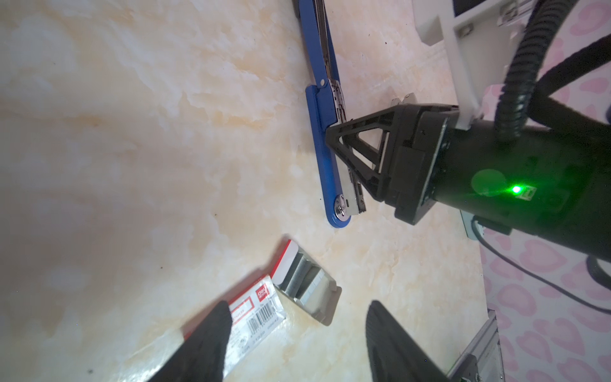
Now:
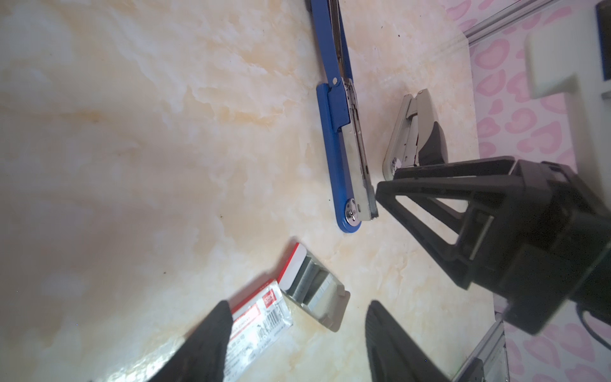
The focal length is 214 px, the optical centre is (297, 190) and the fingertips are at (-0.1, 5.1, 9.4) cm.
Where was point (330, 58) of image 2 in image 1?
[317, 61]
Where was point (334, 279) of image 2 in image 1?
[326, 274]
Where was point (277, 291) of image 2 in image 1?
[270, 285]
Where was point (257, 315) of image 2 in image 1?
[251, 308]
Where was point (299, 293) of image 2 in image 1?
[292, 288]
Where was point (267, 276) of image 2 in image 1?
[260, 272]
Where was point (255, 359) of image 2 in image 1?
[249, 351]
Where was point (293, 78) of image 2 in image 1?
[283, 83]
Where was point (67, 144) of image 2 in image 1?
[69, 146]
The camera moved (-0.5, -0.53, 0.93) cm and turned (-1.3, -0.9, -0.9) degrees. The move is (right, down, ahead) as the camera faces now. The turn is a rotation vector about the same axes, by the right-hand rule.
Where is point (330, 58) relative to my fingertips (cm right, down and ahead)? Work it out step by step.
Match in image 1: (317, 61)
Lens distortion: small
With the camera's turn undone = (317, 61) rotated by (1.3, 0.9, 0.9) degrees = (323, 54)
Parallax in x = 323 - 330 = -7 px, too small to triangulate
Estimated depth ≈ 21.5 cm
Right of the camera ≈ 3.3 cm
Down from the camera ≈ -12.4 cm
Offset = (right, down, depth) - fingertips = (3.3, -12.4, 21.5) - (-0.1, 5.1, 9.4) = (3.4, -17.5, 12.1) cm
Between the fingers? no
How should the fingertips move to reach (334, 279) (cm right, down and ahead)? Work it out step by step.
Match in image 1: (326, 274)
Lens distortion: small, but non-square pixels can throw off triangulation
Estimated depth ≈ 21.2 cm
Right of the camera ≈ 3.6 cm
Down from the camera ≈ 8.2 cm
Offset = (right, down, depth) - fingertips = (3.6, 8.2, 21.2) - (-0.1, 5.1, 9.4) = (3.7, 3.1, 11.8) cm
Between the fingers? no
